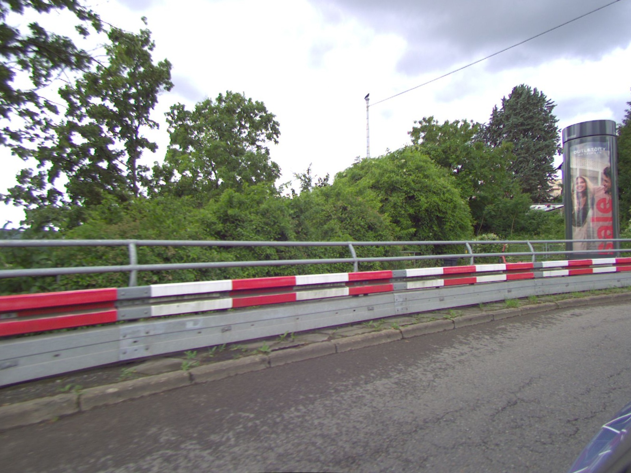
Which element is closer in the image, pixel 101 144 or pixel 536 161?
pixel 101 144

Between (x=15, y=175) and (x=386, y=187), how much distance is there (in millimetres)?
12464

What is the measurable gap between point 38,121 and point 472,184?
112 ft

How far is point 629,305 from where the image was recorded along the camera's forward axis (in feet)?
26.3

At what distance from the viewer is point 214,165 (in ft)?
73.7

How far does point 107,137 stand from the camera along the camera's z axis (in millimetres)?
13555

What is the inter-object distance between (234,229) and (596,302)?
7.71 meters

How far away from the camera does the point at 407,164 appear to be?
1577cm

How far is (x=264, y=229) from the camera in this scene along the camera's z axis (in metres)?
8.61

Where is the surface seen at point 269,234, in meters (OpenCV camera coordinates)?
(-1.02, -0.04, 8.56)

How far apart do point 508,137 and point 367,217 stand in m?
41.1

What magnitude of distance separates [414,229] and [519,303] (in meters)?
8.22

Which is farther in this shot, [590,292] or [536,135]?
[536,135]

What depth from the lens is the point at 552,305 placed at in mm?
7683

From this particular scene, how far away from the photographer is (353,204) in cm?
1157

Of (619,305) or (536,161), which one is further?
(536,161)

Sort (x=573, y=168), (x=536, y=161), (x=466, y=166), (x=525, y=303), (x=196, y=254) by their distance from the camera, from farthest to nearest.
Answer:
1. (x=536, y=161)
2. (x=466, y=166)
3. (x=573, y=168)
4. (x=525, y=303)
5. (x=196, y=254)

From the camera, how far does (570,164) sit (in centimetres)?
1320

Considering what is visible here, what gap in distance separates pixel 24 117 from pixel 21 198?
6.61 meters

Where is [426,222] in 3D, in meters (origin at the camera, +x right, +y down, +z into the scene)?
(4.39, -0.52, 15.68)

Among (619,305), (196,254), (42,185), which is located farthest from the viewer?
(42,185)

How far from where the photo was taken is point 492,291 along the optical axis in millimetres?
7571

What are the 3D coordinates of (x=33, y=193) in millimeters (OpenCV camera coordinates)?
(-8565, -1247, 11555)
